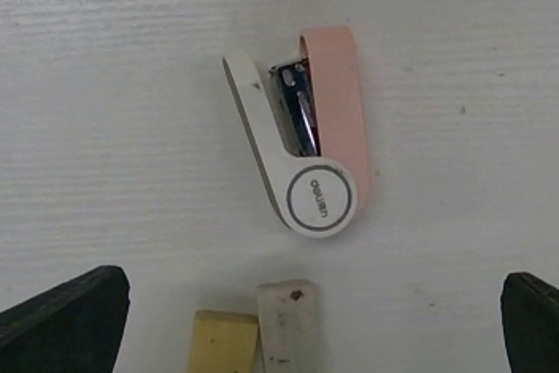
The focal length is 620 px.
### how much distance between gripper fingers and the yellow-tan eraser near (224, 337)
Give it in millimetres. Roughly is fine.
73 mm

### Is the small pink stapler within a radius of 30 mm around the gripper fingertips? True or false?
false

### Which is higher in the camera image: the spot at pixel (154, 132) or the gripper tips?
the spot at pixel (154, 132)

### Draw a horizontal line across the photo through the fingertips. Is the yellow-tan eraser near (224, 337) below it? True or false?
true

